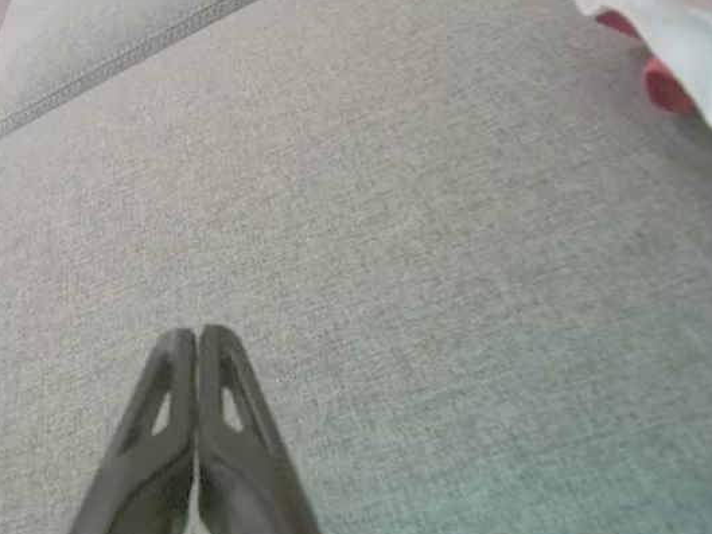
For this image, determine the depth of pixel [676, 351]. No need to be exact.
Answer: 148 millimetres
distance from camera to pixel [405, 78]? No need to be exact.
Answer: 242 millimetres
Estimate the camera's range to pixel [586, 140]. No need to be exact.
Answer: 194 millimetres
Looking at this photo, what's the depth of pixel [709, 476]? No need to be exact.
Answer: 132 millimetres
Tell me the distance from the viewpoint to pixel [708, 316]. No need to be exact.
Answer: 151 millimetres
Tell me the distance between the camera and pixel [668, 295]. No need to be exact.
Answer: 157 millimetres
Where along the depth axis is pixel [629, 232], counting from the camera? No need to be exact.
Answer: 170 millimetres
